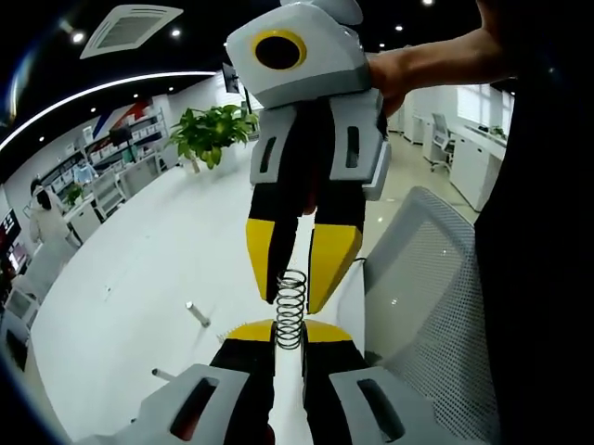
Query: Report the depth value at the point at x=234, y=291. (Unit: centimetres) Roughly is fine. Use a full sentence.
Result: The range from the camera to the point at x=234, y=291 is 32cm.
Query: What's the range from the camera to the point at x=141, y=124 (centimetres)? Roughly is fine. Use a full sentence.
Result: The point at x=141, y=124 is at a depth of 401cm.
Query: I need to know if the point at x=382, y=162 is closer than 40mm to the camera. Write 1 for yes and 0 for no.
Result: 0
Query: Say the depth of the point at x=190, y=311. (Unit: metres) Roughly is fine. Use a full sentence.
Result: The z-distance from the camera to the point at x=190, y=311 is 0.24m.
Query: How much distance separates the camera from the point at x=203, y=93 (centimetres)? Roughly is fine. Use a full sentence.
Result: The distance between the lens and the point at x=203, y=93 is 473cm.
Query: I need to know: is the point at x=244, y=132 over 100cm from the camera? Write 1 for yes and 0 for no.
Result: 0
